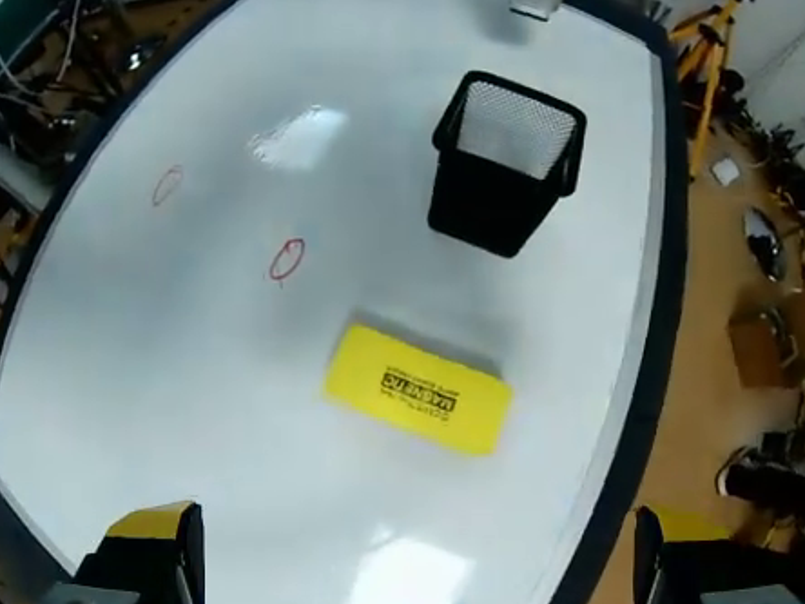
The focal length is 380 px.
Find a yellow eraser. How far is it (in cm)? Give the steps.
Position in the image: (399, 383)
Edges: (333, 357), (502, 423)
Size in pixels = sqrt((502 - 333)**2 + (423 - 357)**2) = 181 px
Physical size ~ 11.1 cm
Depth = focal length * physical size / size in pixels = 380 * 11.1 / 181 = 23.3 cm
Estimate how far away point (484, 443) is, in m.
0.23
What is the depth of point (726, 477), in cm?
102.7
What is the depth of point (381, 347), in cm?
23.1
